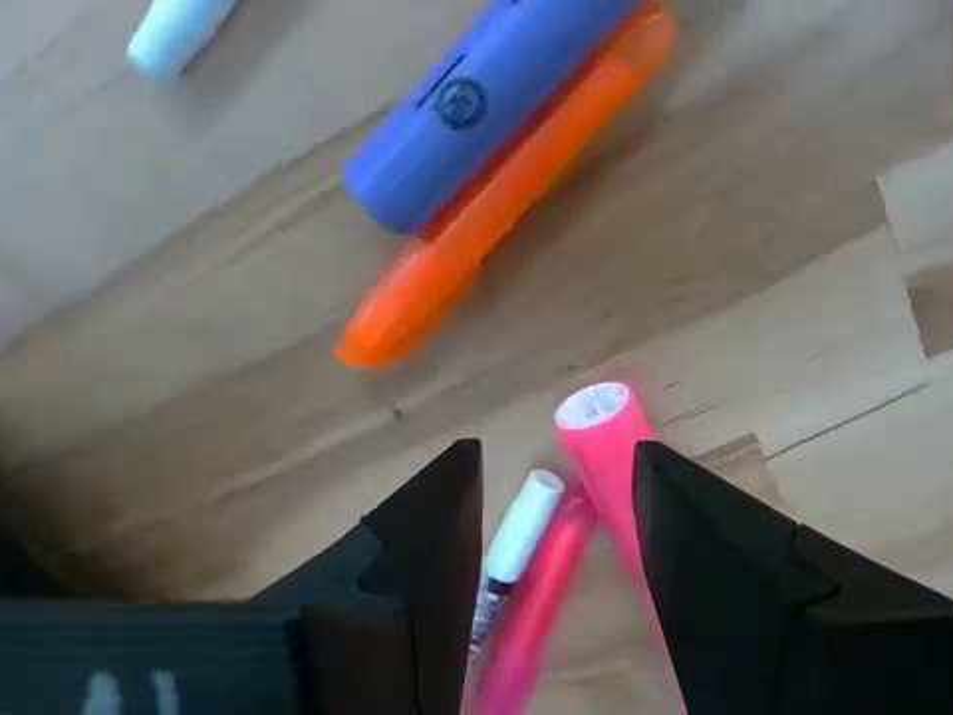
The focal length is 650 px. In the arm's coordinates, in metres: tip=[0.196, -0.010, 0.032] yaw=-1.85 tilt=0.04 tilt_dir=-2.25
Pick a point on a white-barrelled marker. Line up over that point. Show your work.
White-barrelled marker: at (529, 515)
Spot straight below the gripper: (551, 403)
Error right in the image ~ -0.005 m
Error up in the image ~ -0.029 m
Image right, in the arm's axes = (cos(yaw), sin(yaw)) = (cos(-1.85), sin(-1.85)) = (-0.276, -0.961)
Image up, in the arm's axes = (-sin(yaw), cos(yaw)) = (0.961, -0.276)
Move = error right * image right + error up * image up = -0.005 * (-0.276, -0.961) + (-0.029) * (0.961, -0.276) = (-0.026, 0.013) m
Target = tip + move = (0.196, -0.010) + (-0.026, 0.013) = (0.170, 0.003) m
Length of the move = sqrt((-0.026)**2 + 0.013**2) = 0.029 m
Lined up to begin with (within 0.02 m)? 0.029 >= 0.02, so no
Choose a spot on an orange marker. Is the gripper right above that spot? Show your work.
Orange marker: at (421, 286)
Spot straight below the gripper: (551, 403)
Error right in the image ~ -0.025 m
Error up in the image ~ 0.027 m
Image right, in the arm's axes = (cos(yaw), sin(yaw)) = (cos(-1.85), sin(-1.85)) = (-0.276, -0.961)
Image up, in the arm's axes = (-sin(yaw), cos(yaw)) = (0.961, -0.276)
Move = error right * image right + error up * image up = -0.025 * (-0.276, -0.961) + 0.027 * (0.961, -0.276) = (0.033, 0.017) m
Target = tip + move = (0.196, -0.010) + (0.033, 0.017) = (0.229, 0.007) m
Length of the move = sqrt(0.033**2 + 0.017**2) = 0.037 m
Lined up (within 0.02 m)? 0.037 >= 0.02, so no
